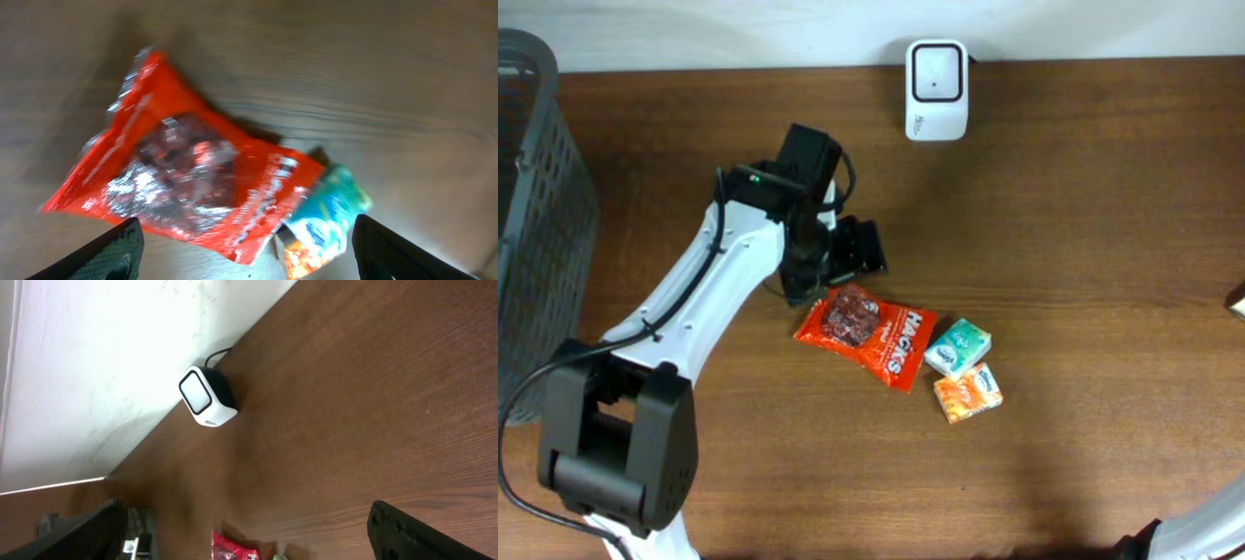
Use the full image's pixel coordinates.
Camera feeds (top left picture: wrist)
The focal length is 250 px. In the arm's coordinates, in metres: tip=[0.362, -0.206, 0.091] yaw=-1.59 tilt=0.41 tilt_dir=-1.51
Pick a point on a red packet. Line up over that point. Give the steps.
Red packet: pixel (186, 174)
Going straight down, the gripper lands at: (202, 149)
Offset right in the picture ≈ -0.012 m
Offset up in the picture ≈ -0.015 m
Picture right, in the arm's axes = (cos(yaw), sin(yaw)) = (cos(-1.59), sin(-1.59)) = (-0.019, -1.000)
Picture up, in the arm's axes = (-sin(yaw), cos(yaw)) = (1.000, -0.019)
Move = offset right × picture right + offset up × picture up = -0.012 × (-0.019, -1.000) + (-0.015) × (1.000, -0.019) = (-0.015, 0.012) m
New position = tip + move = (0.362, -0.206) + (-0.015, 0.012) = (0.347, -0.194) m
Length of the move = √((-0.015)² + 0.012²) = 0.019 m
Already lined up (within 0.02 m)? 0.019 < 0.02, so yes
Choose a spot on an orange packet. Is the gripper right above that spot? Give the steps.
Orange packet: pixel (253, 175)
Going straight down, the gripper lands at: (202, 149)
Offset right in the picture ≈ 0.036 m
Offset up in the picture ≈ -0.029 m
Picture right, in the arm's axes = (cos(yaw), sin(yaw)) = (cos(-1.59), sin(-1.59)) = (-0.019, -1.000)
Picture up, in the arm's axes = (-sin(yaw), cos(yaw)) = (1.000, -0.019)
Move = offset right × picture right + offset up × picture up = 0.036 × (-0.019, -1.000) + (-0.029) × (1.000, -0.019) = (-0.030, -0.035) m
New position = tip + move = (0.362, -0.206) + (-0.030, -0.035) = (0.332, -0.241) m
Length of the move = √((-0.030)² + (-0.035)²) = 0.046 m
Lined up (within 0.02 m)? 0.046 ≥ 0.02, so no
